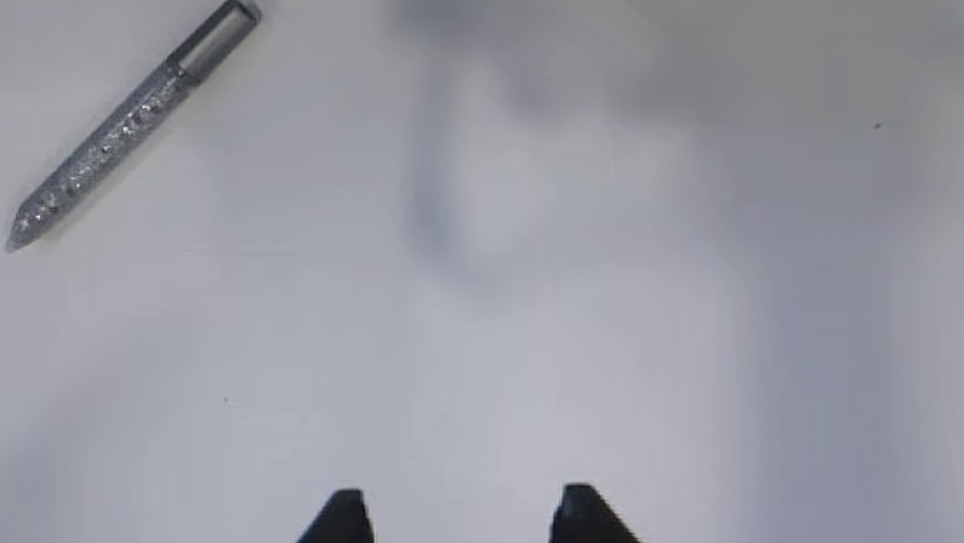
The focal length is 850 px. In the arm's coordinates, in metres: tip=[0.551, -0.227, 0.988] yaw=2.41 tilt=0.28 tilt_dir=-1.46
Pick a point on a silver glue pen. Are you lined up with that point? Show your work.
Silver glue pen: at (221, 33)
Spot straight below the gripper: (555, 278)
Error right in the image: about -0.119 m
Error up in the image: about 0.083 m
Image right, in the arm's axes = (cos(yaw), sin(yaw)) = (cos(2.41), sin(2.41)) = (-0.744, 0.668)
Image up, in the arm's axes = (-sin(yaw), cos(yaw)) = (-0.668, -0.744)
Move = error right * image right + error up * image up = -0.119 * (-0.744, 0.668) + 0.083 * (-0.668, -0.744) = (0.033, -0.141) m
New position = tip + move = (0.551, -0.227) + (0.033, -0.141) = (0.584, -0.368) m
Length of the move = sqrt(0.033^2 + (-0.141)^2) = 0.145 m
Lined up (within 0.02 m)? 0.145 >= 0.02, so no
